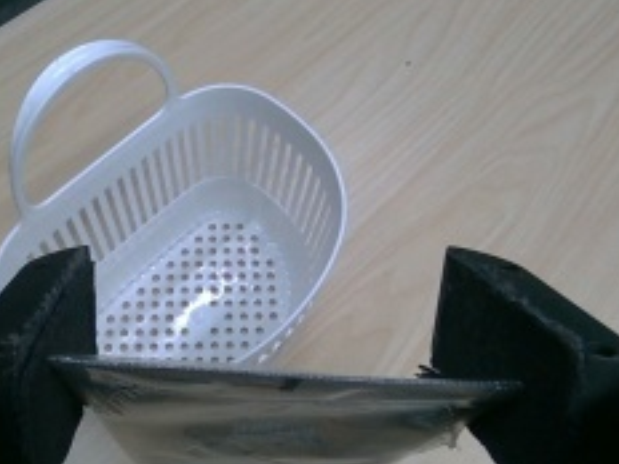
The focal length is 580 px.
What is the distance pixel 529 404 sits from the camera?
82mm

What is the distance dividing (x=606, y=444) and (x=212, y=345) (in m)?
0.263

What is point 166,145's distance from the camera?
0.945ft

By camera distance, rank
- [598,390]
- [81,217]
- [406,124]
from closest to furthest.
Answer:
[598,390] < [81,217] < [406,124]

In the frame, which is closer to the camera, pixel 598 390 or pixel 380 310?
pixel 598 390

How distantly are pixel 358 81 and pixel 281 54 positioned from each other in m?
0.061

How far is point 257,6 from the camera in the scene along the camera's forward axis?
462 millimetres

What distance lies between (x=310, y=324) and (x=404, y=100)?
0.612 feet

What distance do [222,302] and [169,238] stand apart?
0.166 feet

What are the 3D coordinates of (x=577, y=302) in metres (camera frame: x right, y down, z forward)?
(0.155, 0.042, 0.369)

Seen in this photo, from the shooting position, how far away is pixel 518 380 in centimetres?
8.5

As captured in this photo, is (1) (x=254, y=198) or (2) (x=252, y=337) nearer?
(2) (x=252, y=337)

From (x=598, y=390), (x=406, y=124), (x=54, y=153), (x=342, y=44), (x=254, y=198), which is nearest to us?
(x=598, y=390)

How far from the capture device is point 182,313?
12.79 inches

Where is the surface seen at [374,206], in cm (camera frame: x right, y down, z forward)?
(4.0, -1.6, 38.3)

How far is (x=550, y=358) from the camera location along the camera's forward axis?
7.9 cm

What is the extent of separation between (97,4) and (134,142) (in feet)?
0.799

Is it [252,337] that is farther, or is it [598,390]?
[252,337]

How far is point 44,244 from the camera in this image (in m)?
0.251

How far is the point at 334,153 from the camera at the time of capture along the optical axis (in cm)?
39.9

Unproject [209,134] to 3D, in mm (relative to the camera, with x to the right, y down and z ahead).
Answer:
(-53, -52, 304)

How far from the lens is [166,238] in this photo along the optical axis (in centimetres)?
33.8

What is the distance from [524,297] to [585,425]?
1.9cm
